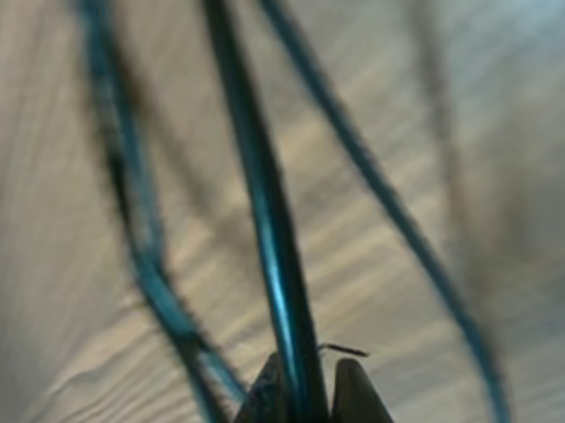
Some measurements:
1. What's the distance from my viewpoint to the spot at pixel (111, 2), in inches?
7.4 inches.
2. What's the distance from my viewpoint to the spot at pixel (17, 377), in inches?
13.2 inches.
3. What's the distance from my viewpoint to the spot at pixel (149, 350), in inches?
9.8 inches.
4. What's the distance from my viewpoint to the spot at pixel (466, 295), in inches?
6.0 inches.
5. What's the distance from my viewpoint to the spot at pixel (6, 394), in inches?
13.8 inches.
6. What's the distance from my viewpoint to the spot at pixel (477, 418), in inches?
6.5 inches.
